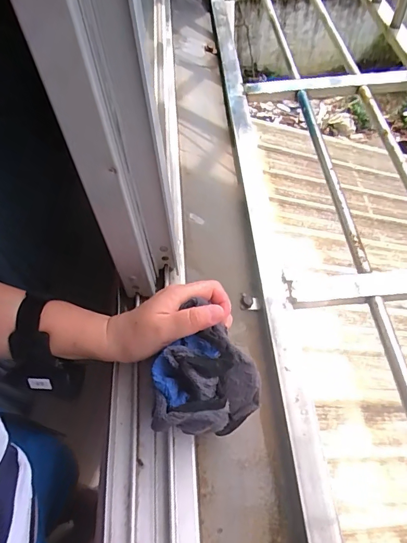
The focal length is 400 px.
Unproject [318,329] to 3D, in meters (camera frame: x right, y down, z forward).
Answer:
(0.482, 0.240, 1.681)

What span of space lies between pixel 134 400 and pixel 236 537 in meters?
0.15

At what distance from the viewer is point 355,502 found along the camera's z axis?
1.26 m

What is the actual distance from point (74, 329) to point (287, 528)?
275 mm

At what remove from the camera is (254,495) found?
1.262ft

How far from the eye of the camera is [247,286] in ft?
1.74

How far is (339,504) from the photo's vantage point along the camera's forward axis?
122.7 centimetres

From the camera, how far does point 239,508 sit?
1.226ft

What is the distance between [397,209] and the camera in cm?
223.2

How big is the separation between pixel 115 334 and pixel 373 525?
129.5 centimetres

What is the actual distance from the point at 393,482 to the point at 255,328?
3.999ft

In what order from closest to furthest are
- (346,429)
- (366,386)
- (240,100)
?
1. (240,100)
2. (346,429)
3. (366,386)

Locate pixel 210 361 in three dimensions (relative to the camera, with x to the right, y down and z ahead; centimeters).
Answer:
(0.6, 7.6, 33.9)

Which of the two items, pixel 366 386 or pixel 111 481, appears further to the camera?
pixel 366 386

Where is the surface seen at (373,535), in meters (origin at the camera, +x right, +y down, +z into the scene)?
(0.526, 0.814, 1.242)

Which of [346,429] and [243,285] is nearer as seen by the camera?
[243,285]

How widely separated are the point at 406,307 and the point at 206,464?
5.691 ft

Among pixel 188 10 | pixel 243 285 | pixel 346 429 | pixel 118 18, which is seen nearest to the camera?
pixel 118 18

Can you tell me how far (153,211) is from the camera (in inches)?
14.78

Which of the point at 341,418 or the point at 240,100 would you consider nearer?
the point at 240,100

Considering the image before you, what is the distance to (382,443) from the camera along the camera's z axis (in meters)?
1.43

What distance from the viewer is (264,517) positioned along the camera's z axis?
378 millimetres

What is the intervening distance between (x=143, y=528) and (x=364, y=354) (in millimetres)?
1497
